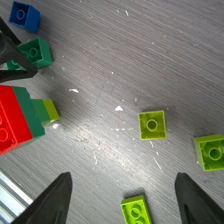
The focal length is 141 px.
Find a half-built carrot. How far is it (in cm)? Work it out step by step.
Location: (9, 118)
Edge pixels: (7, 86), (29, 143)
Apparent size = √((29 − 7)² + (143 − 86)²) = 61 px
Physical size ≈ 6.5 cm
Depth = focal length × physical size ÷ apparent size = 141 × 6.5 ÷ 61 = 15.0 cm
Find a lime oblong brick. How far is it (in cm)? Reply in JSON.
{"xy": [135, 210], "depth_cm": 19.2}
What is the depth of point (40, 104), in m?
0.19
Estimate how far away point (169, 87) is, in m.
0.19
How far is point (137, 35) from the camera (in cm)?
19.8
